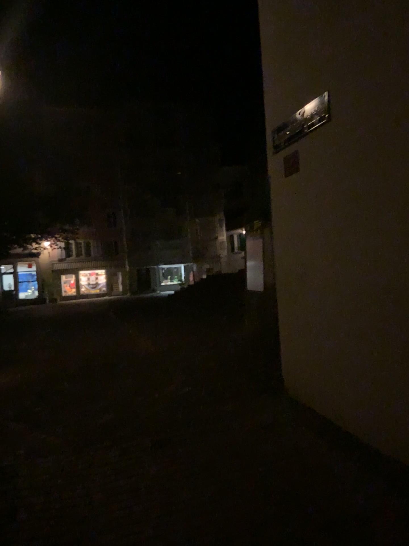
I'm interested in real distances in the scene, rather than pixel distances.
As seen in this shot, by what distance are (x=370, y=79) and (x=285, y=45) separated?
4.10 feet

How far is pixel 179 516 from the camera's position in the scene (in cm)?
269

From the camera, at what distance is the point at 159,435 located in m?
3.86

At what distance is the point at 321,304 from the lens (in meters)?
3.48

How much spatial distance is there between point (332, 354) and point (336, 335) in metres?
0.17

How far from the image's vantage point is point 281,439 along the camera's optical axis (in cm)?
356

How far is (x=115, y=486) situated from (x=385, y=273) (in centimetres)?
226

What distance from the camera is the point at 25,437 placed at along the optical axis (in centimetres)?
399

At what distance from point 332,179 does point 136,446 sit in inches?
101

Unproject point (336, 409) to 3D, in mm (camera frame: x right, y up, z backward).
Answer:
(983, -1052, -3371)

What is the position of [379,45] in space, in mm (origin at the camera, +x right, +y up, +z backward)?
(1023, 1293, -2658)

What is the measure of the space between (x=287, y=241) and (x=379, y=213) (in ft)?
3.82

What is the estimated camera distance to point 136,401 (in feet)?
15.8

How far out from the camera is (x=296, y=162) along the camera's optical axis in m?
3.70

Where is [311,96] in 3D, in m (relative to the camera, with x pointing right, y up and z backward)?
(0.80, 1.27, -3.39)

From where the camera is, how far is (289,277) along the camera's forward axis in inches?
153

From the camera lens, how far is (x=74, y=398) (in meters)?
4.97
